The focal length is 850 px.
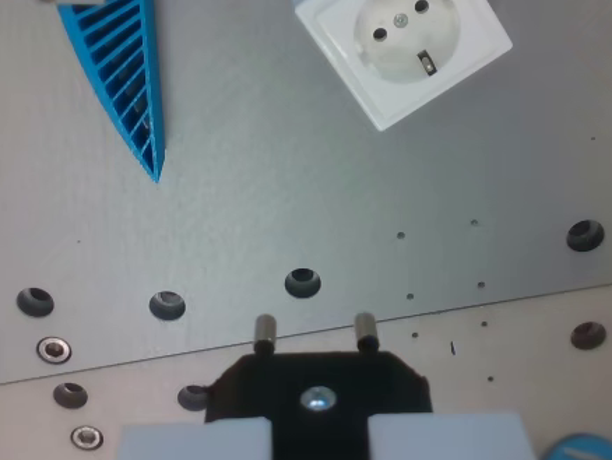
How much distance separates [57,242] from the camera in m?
0.41

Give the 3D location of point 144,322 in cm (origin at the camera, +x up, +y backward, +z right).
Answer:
(-4.7, -43.2, -8.2)

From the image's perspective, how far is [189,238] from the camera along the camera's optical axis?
410 millimetres

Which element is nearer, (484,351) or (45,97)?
(45,97)

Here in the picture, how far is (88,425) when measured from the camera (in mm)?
463

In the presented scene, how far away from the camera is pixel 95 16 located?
0.33m

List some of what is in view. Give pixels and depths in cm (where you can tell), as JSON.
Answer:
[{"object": "black plug", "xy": [317, 386]}, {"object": "blue ribbed triangular bracket", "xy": [126, 34], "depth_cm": 33.9}, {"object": "white socket", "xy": [401, 10], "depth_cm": 32.8}, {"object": "grey metal plate", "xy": [268, 188], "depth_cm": 39.8}]

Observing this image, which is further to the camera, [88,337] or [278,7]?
[88,337]

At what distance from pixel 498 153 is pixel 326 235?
90 mm

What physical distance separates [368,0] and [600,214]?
17.3cm

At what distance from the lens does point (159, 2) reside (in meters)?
0.36

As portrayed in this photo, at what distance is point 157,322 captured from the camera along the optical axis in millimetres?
432

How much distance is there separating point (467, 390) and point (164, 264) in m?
0.18

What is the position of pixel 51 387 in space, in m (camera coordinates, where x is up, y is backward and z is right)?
(-0.083, -0.451, -0.135)

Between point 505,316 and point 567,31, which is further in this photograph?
point 505,316

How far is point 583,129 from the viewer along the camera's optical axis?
390 mm

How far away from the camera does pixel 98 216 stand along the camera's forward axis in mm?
403

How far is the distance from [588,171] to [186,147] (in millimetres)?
188
